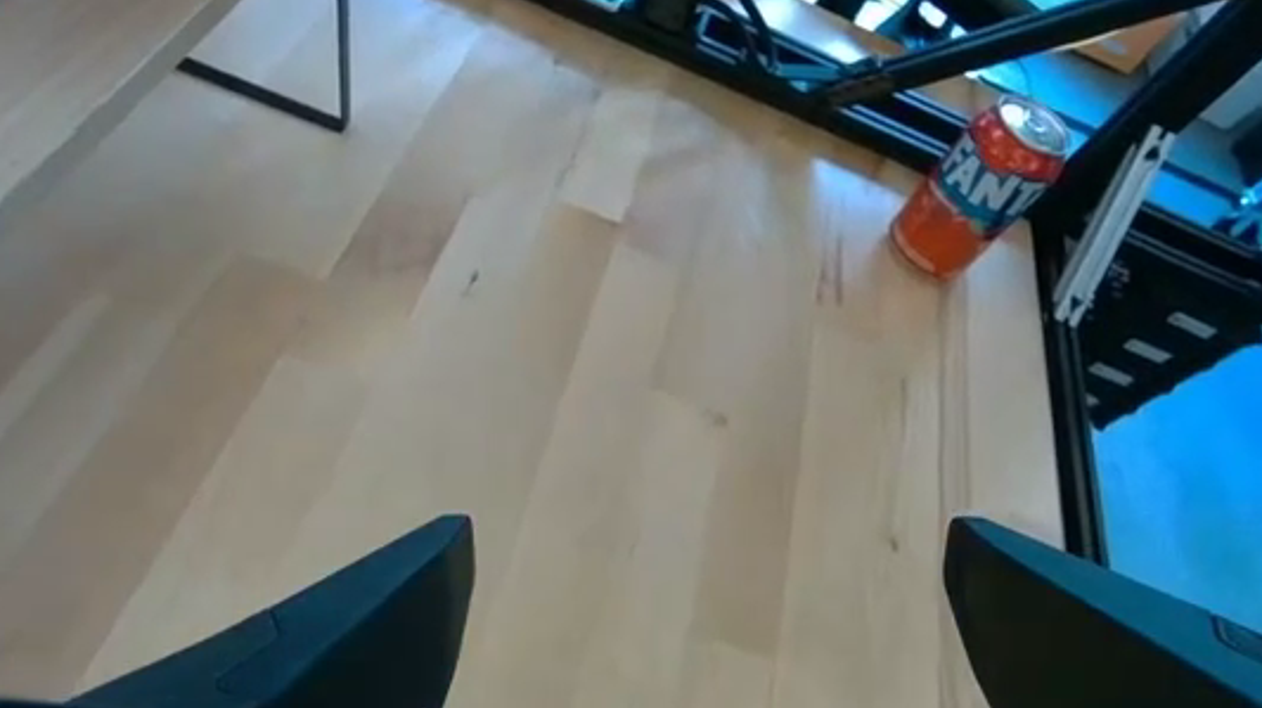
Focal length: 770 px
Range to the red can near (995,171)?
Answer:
Close to 48.5 centimeters.
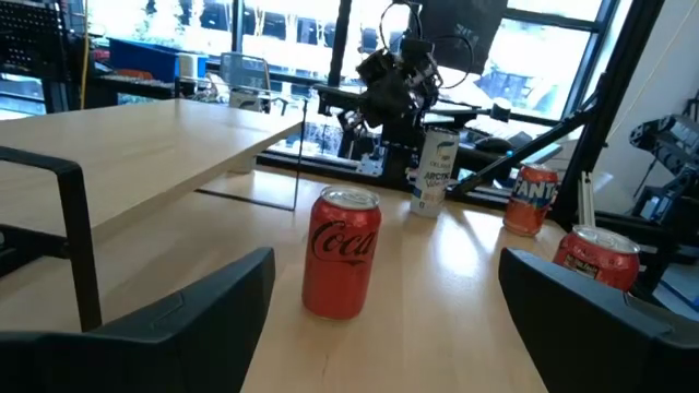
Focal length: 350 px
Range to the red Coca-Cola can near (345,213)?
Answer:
Close to 30.2 centimeters.
